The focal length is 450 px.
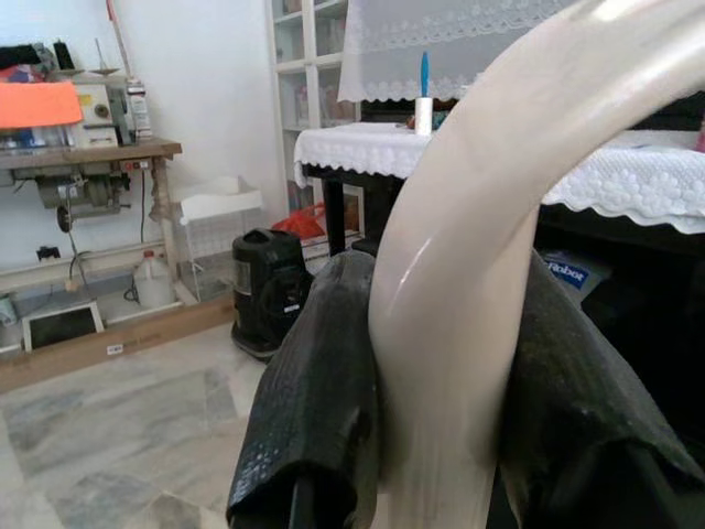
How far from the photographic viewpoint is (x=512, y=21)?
1059 mm

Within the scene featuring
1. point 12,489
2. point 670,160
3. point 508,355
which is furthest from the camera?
point 12,489

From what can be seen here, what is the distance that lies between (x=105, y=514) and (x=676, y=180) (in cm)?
128.1

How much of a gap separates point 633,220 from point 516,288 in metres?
0.85

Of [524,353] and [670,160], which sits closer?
[524,353]

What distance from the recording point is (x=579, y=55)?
73mm

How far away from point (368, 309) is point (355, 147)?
4.297ft

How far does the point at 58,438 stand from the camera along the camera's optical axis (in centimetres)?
119.1

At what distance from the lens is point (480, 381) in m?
0.06

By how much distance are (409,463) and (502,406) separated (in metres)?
0.02

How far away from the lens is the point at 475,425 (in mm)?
65

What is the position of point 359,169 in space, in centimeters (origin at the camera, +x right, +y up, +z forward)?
(1.8, 25.4, 133.7)

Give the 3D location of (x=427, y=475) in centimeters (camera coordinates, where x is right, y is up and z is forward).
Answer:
(1.2, -3.5, 6.9)

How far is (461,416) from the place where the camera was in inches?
2.52

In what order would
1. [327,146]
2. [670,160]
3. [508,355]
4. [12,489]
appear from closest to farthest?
[508,355] → [670,160] → [12,489] → [327,146]

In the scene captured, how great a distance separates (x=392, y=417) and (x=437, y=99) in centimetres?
126.2

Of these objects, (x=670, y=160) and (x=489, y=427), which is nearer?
(x=489, y=427)

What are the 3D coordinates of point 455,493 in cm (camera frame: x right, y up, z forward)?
(1.6, -3.8, 7.1)

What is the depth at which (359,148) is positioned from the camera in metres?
1.32

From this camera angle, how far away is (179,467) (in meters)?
1.08

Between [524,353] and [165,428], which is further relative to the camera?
[165,428]

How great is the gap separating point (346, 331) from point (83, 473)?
131.5 centimetres

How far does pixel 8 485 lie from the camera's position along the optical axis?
105.4 cm
